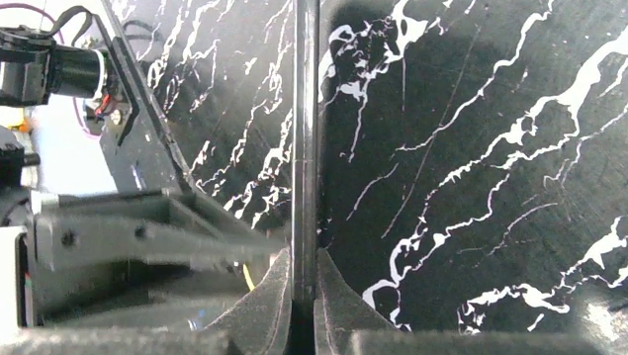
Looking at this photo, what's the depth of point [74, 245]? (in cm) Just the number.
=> 19.1
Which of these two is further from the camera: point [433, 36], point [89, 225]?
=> point [433, 36]
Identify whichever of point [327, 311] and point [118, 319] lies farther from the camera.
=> point [118, 319]
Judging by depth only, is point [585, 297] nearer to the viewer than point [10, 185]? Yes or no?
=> yes
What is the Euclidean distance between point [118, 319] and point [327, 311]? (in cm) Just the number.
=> 16.3
